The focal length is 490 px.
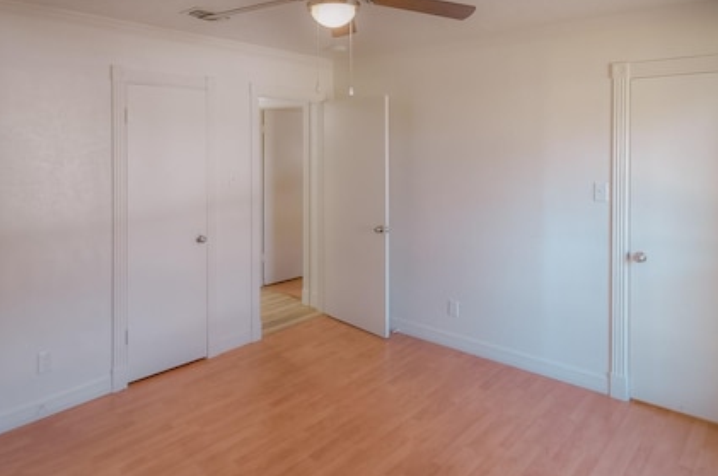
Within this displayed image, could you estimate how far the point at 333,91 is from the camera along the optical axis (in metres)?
4.59

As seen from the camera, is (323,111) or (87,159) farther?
(323,111)

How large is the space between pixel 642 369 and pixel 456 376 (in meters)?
1.11

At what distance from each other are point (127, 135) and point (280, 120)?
275 centimetres

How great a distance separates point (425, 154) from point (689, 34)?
5.88ft

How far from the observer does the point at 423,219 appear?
4.09m

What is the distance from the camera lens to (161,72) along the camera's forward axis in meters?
3.19

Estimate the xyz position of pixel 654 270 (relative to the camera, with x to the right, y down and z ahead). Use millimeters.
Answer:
(1744, 180, 3162)

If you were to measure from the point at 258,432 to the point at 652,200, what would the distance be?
2660mm

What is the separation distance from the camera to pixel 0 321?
2618 millimetres

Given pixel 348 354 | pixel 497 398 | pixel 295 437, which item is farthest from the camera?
pixel 348 354

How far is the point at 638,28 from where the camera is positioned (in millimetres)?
3020

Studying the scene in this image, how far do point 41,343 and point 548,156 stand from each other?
3.42 m

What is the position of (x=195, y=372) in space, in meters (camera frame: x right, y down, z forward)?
(-1.18, 0.95, 3.49)

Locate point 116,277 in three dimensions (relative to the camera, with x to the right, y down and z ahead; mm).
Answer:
(-1597, 255, 3123)

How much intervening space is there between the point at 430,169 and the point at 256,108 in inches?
58.8

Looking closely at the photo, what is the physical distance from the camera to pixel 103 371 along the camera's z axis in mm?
3121

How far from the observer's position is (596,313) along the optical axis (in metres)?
3.39

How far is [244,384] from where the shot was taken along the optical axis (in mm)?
3336

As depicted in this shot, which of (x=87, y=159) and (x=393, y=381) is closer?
(x=87, y=159)

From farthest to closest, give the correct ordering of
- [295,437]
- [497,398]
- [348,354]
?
[348,354] → [497,398] → [295,437]

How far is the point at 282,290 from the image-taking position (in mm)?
5543

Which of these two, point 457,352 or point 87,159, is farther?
point 457,352
